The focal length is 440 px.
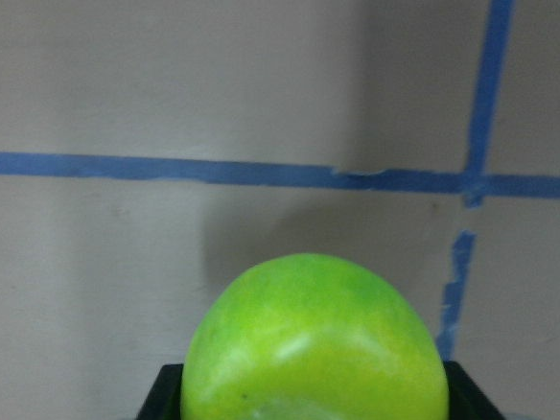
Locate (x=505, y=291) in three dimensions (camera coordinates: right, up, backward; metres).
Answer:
(0.112, -0.041, -0.222)

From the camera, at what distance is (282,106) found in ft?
0.665

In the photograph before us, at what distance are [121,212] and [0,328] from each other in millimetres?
86

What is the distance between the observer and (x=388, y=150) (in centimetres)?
20.8

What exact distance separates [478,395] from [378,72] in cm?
13.9

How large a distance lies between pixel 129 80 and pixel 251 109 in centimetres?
5.6

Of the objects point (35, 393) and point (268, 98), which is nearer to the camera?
point (268, 98)

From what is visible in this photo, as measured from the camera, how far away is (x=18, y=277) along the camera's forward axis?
0.696 ft

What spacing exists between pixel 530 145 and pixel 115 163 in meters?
0.193

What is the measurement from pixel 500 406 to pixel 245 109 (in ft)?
0.658

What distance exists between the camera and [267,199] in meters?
0.210

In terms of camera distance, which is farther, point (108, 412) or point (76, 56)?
point (108, 412)

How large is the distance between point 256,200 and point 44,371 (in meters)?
0.138

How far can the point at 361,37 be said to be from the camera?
199 mm

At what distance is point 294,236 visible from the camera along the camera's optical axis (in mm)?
213

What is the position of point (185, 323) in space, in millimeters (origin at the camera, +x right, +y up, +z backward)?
(-47, -56, -219)

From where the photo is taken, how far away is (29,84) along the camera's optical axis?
7.77 inches

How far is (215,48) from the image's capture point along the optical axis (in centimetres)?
19.8

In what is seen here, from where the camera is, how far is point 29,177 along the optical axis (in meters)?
0.204

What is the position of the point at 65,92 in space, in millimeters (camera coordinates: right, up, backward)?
(-96, 53, -199)

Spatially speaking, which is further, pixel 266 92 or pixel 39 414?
pixel 39 414
